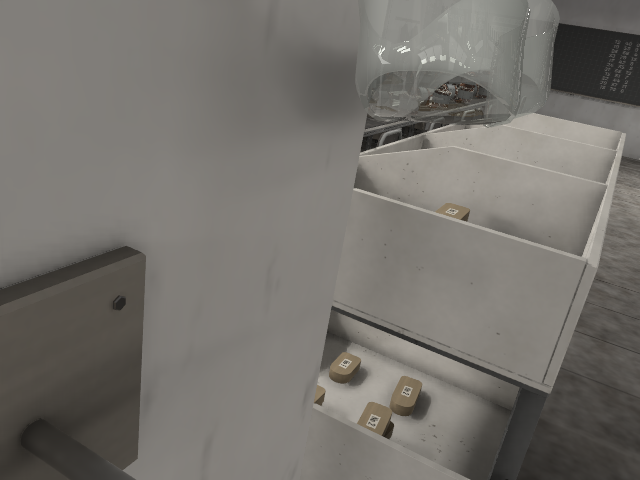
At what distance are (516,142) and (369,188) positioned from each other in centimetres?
61.0

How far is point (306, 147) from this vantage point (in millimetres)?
314

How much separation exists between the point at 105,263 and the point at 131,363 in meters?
0.05

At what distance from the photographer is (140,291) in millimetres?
210

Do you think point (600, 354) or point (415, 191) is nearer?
point (415, 191)

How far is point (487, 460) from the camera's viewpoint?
1220mm

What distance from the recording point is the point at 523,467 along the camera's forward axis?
2.16 m

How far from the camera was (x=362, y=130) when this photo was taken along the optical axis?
0.38m

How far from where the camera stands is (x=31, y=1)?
5.98 inches

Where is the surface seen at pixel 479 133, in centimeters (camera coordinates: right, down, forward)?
(51.2, -34.2, 179.6)

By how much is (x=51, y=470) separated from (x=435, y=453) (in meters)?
1.14

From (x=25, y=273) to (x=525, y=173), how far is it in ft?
3.94

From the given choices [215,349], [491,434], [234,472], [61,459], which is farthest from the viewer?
[491,434]

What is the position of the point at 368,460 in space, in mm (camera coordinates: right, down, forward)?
(84, 382, 970)

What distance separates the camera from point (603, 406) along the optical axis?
262.5cm

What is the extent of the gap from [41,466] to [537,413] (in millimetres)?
814

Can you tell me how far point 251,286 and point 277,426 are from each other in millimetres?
149

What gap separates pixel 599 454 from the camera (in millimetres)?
2303

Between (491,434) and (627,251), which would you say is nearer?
(491,434)

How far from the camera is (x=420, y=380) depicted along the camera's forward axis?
57.40 inches

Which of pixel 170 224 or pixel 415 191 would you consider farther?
pixel 415 191

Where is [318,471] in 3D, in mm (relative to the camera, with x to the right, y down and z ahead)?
(-3, 428, 1034)

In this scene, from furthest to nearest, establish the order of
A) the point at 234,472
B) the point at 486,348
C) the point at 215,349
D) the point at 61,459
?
the point at 486,348
the point at 234,472
the point at 215,349
the point at 61,459
